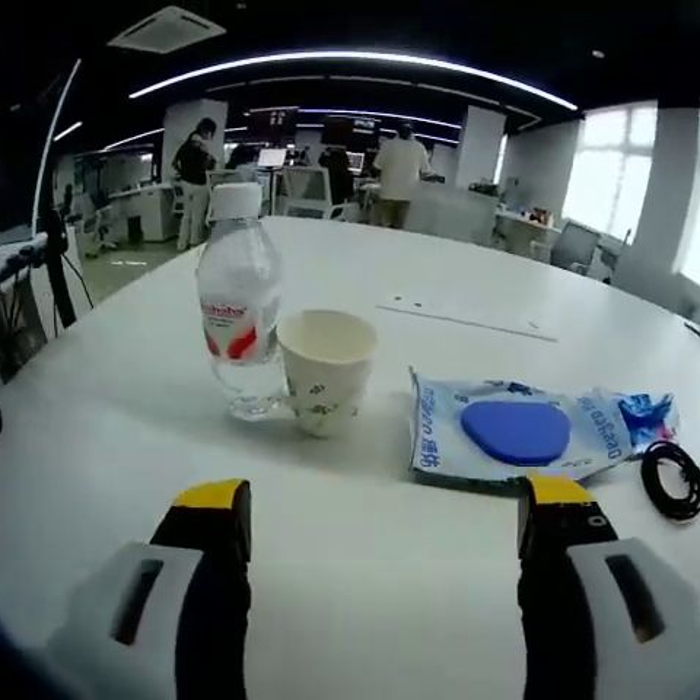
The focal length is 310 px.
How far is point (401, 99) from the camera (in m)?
4.50
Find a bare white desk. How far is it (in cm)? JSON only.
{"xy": [390, 292], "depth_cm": 49.4}
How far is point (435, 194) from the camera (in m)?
1.47
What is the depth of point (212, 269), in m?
0.16
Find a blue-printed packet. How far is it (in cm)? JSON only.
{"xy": [514, 432], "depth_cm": 24.1}
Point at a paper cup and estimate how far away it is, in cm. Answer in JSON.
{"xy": [327, 371], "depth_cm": 18.7}
